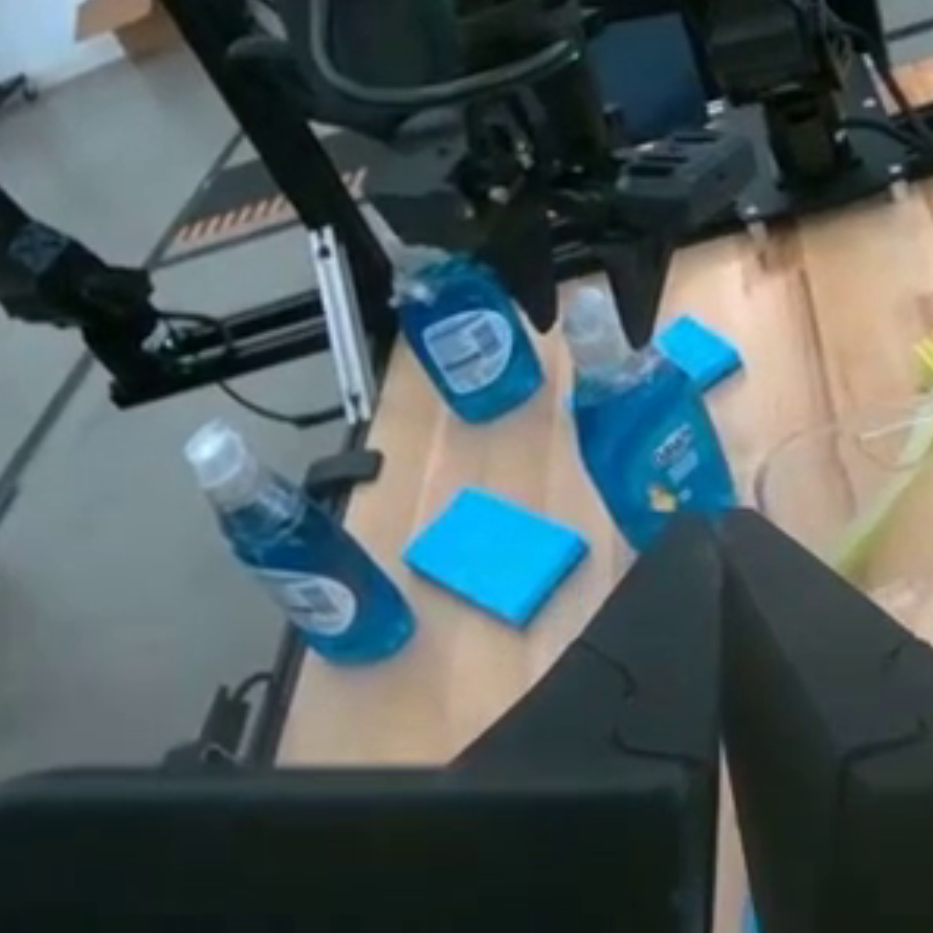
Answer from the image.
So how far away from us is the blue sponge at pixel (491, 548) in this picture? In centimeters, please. 59.9 cm
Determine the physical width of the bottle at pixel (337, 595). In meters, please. 0.047 m
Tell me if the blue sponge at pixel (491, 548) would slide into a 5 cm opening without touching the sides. no
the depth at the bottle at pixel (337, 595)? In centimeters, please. 54.9 cm
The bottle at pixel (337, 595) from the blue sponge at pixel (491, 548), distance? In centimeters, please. 9.3 cm
